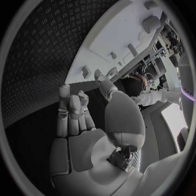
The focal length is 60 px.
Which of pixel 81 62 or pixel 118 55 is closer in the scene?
pixel 81 62

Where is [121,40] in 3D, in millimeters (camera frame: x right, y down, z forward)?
(61, -112, 97)

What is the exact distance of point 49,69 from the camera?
0.267 ft

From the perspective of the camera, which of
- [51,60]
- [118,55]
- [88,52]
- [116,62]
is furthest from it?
[116,62]

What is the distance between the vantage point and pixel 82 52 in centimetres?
9.5

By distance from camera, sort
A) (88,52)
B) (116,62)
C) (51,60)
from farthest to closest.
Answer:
(116,62) → (88,52) → (51,60)

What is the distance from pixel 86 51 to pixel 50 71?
83 mm

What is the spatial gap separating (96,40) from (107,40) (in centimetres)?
2.7

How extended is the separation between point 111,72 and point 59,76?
9.53 inches

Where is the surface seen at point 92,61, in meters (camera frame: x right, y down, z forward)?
(-0.009, -0.080, 0.140)

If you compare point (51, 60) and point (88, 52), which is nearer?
point (51, 60)

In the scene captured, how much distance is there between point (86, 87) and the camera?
1.006 ft

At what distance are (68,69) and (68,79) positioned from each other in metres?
0.028

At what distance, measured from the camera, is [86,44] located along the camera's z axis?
0.270 feet

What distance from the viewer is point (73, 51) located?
90 mm

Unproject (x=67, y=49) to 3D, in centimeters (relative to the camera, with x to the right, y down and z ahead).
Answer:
(-5.3, -7.1, 7.8)

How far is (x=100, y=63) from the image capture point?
6.49 inches

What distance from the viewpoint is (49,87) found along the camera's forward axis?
0.119 m

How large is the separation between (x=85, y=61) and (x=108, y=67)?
0.147 m

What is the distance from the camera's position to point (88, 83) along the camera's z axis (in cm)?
27.3

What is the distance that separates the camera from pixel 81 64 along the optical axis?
124 millimetres

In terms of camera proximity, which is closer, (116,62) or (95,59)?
(95,59)

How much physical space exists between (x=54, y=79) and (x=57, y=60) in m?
0.049
